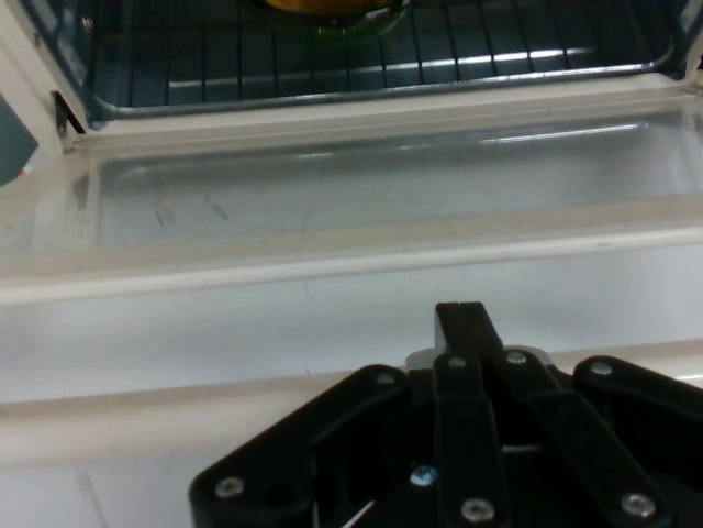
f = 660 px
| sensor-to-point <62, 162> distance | 433 millimetres |
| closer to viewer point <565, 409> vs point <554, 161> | Point <565, 409> |
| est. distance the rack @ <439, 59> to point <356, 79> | 57 millimetres |
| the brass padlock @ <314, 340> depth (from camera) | Not in this picture |
